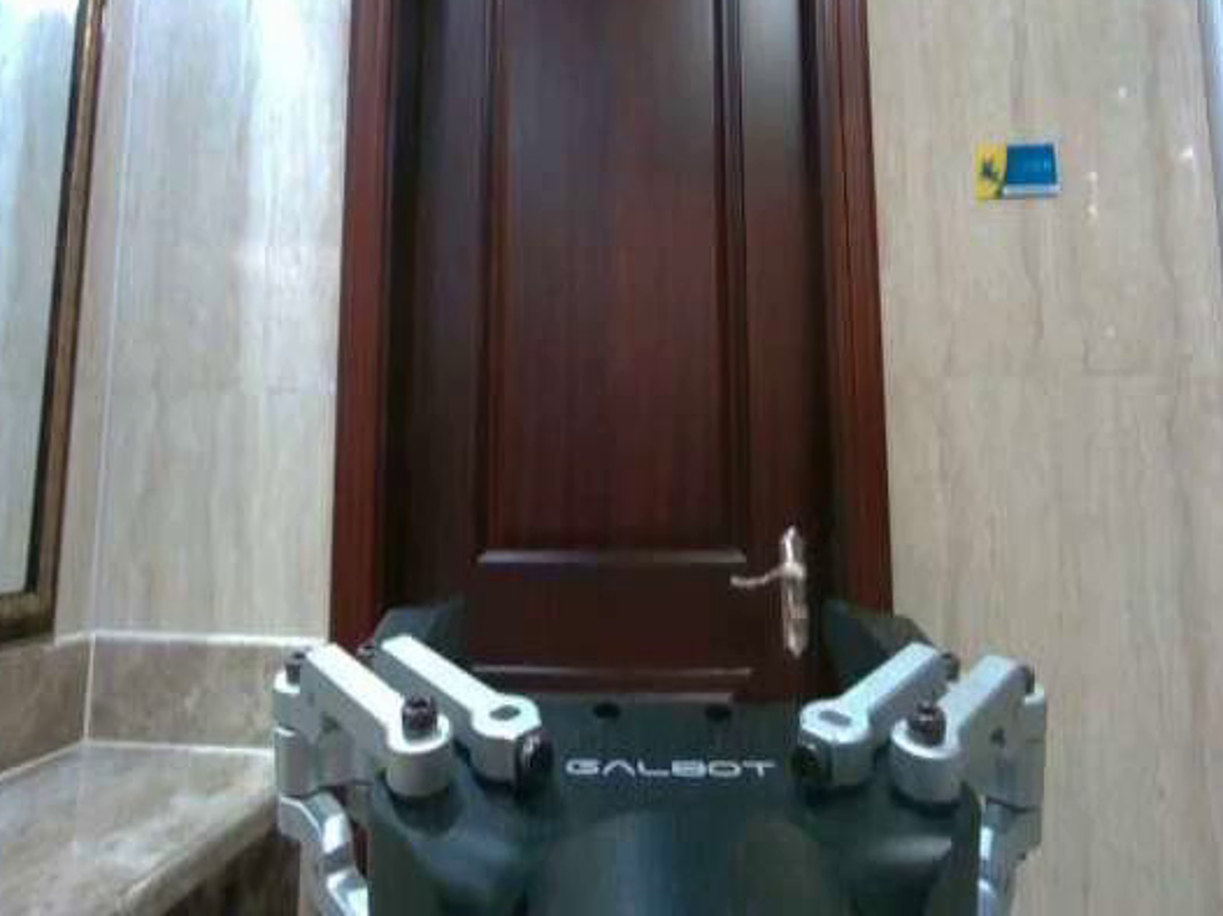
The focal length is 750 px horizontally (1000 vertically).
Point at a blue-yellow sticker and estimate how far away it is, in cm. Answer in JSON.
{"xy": [1007, 170], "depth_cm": 115.0}
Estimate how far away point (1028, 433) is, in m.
1.101
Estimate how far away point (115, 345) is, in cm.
121.0
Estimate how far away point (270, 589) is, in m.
1.171
